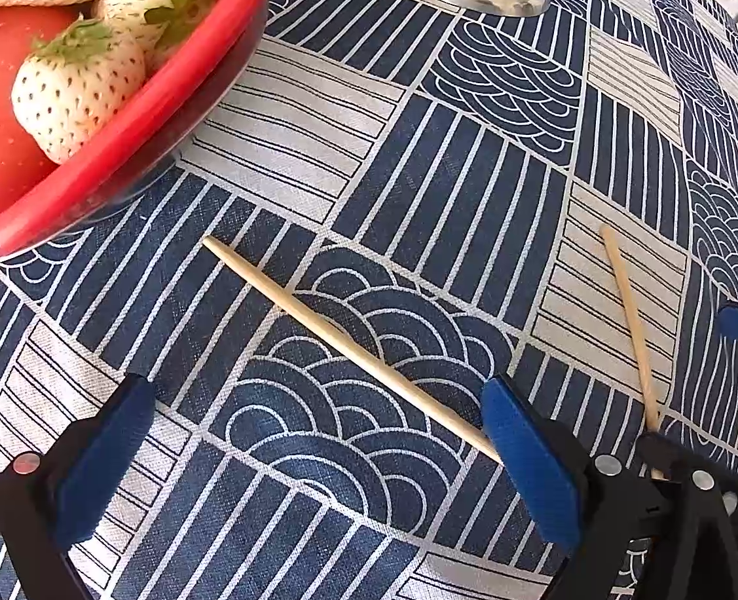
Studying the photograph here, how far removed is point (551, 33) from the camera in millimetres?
179

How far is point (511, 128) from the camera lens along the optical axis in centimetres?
15.1

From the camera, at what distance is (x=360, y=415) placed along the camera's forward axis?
0.116 metres

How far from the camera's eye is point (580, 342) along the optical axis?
13.0 centimetres

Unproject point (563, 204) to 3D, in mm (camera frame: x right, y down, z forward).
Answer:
(78, -36, 144)

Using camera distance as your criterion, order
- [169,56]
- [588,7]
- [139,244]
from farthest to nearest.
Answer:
[588,7], [139,244], [169,56]

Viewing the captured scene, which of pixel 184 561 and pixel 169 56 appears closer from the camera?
pixel 169 56

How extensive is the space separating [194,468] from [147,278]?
6.2 centimetres

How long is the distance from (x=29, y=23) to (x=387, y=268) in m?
0.126

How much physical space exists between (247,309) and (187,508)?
66 mm

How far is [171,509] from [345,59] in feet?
0.599

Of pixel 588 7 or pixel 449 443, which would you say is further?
pixel 588 7

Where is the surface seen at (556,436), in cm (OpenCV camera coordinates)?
(4.6, 3.3, 8.6)

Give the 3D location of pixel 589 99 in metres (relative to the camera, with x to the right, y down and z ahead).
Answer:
(0.117, -0.097, 0.166)

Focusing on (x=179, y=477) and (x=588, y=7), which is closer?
(x=179, y=477)

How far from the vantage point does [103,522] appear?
0.307 feet

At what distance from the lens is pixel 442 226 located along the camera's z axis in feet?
0.442

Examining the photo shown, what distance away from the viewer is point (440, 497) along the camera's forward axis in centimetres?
11.2

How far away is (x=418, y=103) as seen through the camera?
147 millimetres

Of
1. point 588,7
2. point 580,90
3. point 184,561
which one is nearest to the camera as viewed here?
point 184,561

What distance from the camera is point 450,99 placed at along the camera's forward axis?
151 mm

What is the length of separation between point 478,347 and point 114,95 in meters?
0.119

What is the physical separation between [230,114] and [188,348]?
0.090 metres
